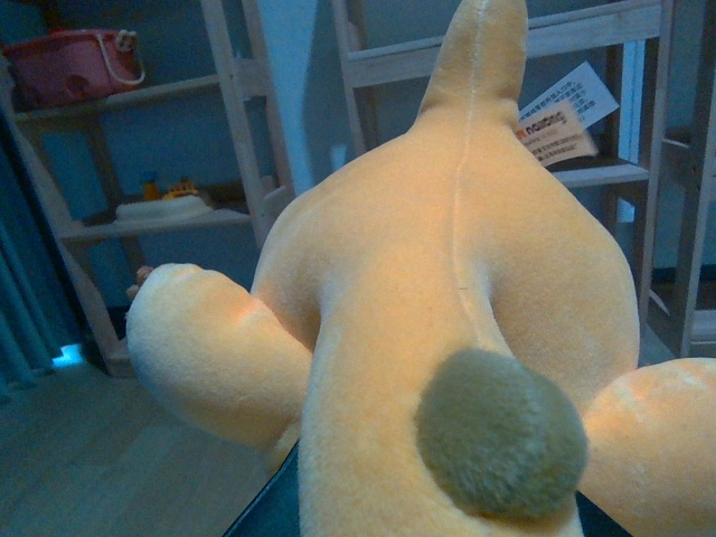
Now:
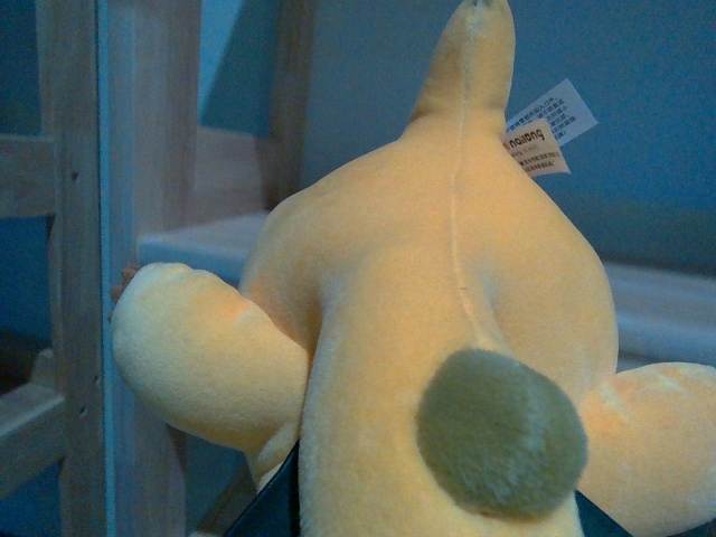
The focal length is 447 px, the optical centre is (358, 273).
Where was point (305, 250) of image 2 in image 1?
moved
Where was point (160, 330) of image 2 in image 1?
moved
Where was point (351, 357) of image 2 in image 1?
moved
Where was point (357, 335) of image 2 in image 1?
moved
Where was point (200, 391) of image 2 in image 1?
moved
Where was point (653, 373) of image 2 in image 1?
moved
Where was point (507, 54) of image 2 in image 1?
moved
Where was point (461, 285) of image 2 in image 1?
moved
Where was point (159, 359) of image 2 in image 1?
moved
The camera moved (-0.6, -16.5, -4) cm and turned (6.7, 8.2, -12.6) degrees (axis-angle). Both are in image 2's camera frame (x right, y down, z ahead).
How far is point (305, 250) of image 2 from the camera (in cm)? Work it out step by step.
Match in image 1: it moved, so can't triangulate
Depth ~ 11.4 cm
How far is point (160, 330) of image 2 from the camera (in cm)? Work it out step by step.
Match in image 1: it moved, so can't triangulate
Depth ~ 11.1 cm
